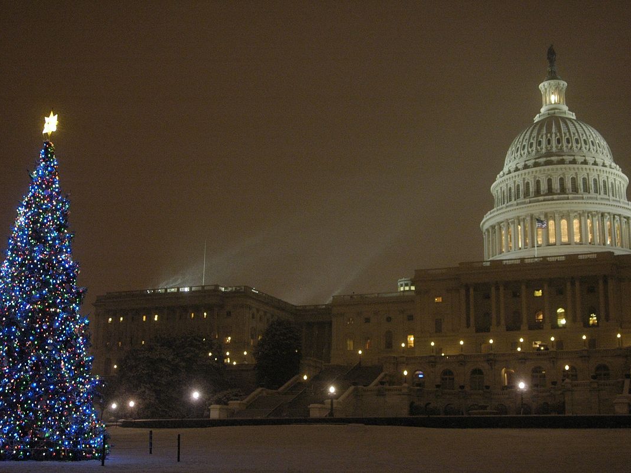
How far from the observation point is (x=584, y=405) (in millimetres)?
75010

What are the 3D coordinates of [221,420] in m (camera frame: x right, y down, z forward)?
(-6.55, 12.84, 65.58)

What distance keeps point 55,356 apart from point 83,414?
87.4 inches

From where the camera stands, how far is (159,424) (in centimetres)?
6676

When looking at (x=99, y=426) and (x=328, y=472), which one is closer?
(x=328, y=472)

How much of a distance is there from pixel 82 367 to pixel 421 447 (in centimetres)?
1393

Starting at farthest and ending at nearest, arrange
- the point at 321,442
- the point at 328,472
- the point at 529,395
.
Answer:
the point at 529,395
the point at 321,442
the point at 328,472

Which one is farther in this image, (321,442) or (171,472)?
(321,442)

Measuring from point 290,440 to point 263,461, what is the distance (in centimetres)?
1439

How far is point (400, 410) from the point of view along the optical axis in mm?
79423

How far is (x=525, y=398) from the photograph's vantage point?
7961cm

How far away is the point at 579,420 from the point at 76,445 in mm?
28927

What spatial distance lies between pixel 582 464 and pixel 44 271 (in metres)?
18.9

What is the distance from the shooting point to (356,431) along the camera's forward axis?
2064 inches

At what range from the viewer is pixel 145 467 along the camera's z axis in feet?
96.6

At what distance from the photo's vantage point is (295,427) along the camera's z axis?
195ft

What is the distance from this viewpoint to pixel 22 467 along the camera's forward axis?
28.9m

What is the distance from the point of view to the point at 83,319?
109 feet

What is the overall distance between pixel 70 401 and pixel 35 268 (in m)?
4.71

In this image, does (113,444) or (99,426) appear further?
(113,444)

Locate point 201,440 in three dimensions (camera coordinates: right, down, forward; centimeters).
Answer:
(-573, 1029, 4751)

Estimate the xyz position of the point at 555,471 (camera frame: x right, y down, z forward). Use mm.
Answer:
(6949, 6795, 27063)

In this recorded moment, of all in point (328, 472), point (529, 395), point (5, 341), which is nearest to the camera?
point (328, 472)
